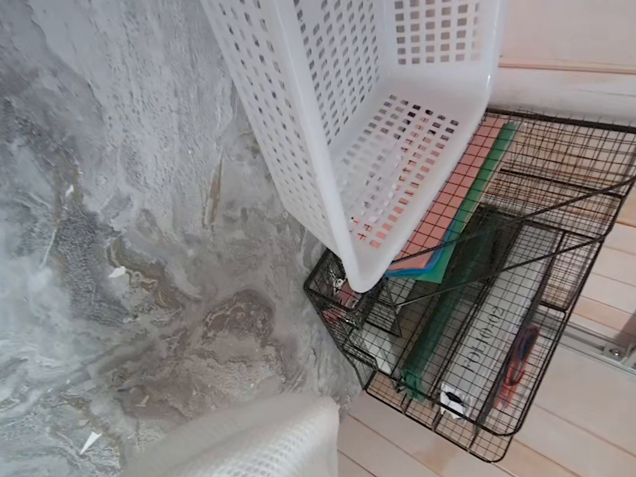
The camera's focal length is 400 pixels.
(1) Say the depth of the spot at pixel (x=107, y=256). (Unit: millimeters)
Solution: Approximately 251 mm
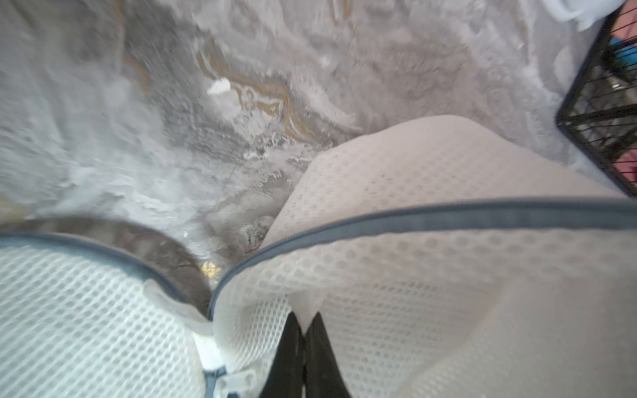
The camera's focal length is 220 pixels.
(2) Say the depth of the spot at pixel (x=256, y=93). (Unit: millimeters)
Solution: Approximately 127 mm
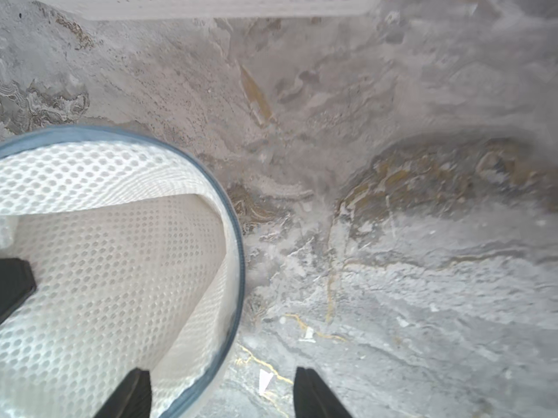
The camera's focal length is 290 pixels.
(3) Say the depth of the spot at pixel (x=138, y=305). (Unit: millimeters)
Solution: Approximately 129 mm
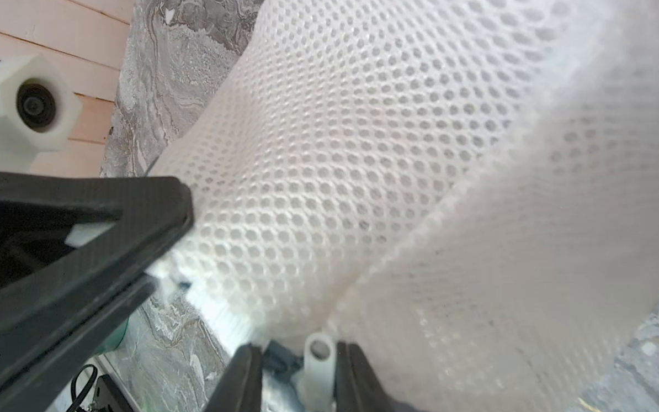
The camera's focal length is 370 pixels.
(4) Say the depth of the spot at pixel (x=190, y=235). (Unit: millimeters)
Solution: Approximately 92 mm
